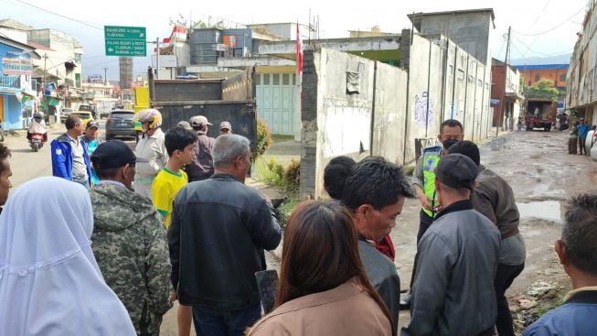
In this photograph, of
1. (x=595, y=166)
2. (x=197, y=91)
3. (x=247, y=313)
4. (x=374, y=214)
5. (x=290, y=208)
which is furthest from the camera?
(x=595, y=166)

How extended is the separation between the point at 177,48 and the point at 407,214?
3448cm

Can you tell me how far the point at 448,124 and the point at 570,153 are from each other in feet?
64.0

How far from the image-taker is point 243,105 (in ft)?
28.3

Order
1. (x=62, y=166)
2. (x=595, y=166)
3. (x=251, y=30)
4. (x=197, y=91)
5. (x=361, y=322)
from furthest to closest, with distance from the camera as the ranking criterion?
(x=251, y=30) → (x=595, y=166) → (x=197, y=91) → (x=62, y=166) → (x=361, y=322)

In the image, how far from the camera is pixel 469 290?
2.34 metres

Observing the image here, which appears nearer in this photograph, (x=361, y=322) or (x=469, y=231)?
(x=361, y=322)

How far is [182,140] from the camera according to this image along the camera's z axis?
378 centimetres

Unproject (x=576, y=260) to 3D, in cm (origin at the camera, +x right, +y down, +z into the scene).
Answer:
(96, 32, 159)

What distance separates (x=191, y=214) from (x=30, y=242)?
119 centimetres

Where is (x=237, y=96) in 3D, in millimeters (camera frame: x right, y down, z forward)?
(-1262, -1469, 9477)

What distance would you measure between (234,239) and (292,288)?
1.40 m

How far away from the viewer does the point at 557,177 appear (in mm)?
13648

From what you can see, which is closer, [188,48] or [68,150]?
[68,150]

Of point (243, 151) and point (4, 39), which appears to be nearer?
point (243, 151)

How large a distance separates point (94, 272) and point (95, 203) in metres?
0.60

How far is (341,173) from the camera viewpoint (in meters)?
2.58

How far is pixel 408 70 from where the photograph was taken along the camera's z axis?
504 inches

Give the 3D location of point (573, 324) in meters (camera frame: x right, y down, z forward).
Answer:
(0.85, 0.48, 1.42)

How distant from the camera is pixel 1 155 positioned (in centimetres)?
270

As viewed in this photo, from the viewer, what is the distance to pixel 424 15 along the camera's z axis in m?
32.9

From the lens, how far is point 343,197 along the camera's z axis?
2.13 metres

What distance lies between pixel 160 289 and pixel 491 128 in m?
45.0
